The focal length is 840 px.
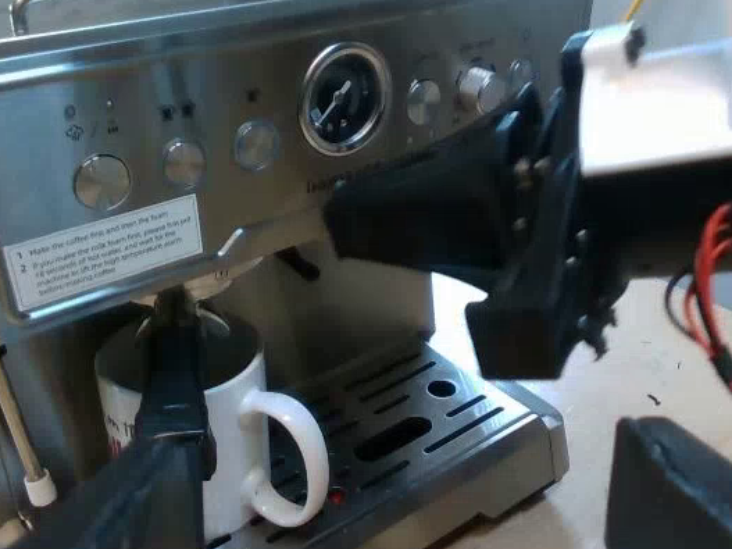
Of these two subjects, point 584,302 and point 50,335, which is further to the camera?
point 50,335

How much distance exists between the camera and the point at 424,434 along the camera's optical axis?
1.646ft

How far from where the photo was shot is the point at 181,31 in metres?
0.28

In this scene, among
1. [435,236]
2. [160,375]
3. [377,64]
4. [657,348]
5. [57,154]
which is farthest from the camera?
[657,348]

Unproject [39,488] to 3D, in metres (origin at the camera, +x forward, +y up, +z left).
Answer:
(0.411, -0.104, 0.159)

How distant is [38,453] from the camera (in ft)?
1.37

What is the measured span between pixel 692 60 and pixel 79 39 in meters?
0.18

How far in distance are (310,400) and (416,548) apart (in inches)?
4.55

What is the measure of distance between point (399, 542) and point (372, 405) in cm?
9.7

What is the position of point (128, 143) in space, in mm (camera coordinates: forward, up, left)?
(286, 44, 79)

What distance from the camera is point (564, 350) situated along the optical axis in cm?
19.4

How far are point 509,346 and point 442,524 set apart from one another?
0.31m

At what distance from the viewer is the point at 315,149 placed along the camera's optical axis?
338 millimetres

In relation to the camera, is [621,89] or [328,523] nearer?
[621,89]

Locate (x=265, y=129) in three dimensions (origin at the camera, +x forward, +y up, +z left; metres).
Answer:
(0.319, 0.054, 0.037)

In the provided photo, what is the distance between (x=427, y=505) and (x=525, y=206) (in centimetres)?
27.7

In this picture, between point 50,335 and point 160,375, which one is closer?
point 160,375

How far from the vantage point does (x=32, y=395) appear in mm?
407

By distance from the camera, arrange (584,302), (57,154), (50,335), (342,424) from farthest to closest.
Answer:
(342,424) → (50,335) → (57,154) → (584,302)

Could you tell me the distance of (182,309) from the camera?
352mm

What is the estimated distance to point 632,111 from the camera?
21.6 cm

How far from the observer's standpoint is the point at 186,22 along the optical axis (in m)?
0.28

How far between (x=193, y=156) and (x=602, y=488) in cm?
37.0
